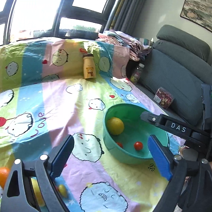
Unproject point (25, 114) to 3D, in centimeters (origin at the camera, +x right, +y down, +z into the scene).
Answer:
(-26.6, 2.6, 26.8)

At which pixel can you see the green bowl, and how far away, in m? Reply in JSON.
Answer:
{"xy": [112, 143], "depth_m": 0.217}

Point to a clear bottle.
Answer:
(137,73)

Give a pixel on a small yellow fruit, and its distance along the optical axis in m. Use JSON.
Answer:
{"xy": [62, 190], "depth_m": 0.150}

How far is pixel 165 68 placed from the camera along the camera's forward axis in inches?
25.49

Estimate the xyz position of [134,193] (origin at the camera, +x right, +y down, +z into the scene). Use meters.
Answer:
(0.067, 0.215, 0.180)

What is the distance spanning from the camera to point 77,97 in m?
0.39

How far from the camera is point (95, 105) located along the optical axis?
39.9 cm

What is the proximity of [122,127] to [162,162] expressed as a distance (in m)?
0.23

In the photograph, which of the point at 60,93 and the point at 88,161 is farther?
the point at 60,93

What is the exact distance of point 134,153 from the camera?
0.28 meters

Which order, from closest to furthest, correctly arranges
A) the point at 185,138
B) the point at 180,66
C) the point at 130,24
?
1. the point at 185,138
2. the point at 180,66
3. the point at 130,24

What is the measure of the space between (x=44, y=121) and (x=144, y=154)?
32.0 cm

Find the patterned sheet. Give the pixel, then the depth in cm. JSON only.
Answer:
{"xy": [47, 102], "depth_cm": 33.6}

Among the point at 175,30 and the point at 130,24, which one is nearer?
the point at 175,30

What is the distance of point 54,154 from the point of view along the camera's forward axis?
0.07 meters

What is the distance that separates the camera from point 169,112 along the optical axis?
588 millimetres

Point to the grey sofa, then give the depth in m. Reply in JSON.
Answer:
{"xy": [180, 78], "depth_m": 0.583}

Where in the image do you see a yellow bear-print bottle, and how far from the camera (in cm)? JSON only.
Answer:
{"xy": [89, 68], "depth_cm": 51.5}

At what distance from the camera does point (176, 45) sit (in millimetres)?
658

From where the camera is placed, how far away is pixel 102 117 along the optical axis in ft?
1.18

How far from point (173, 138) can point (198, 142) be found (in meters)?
0.37

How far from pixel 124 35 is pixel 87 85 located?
60.2 cm
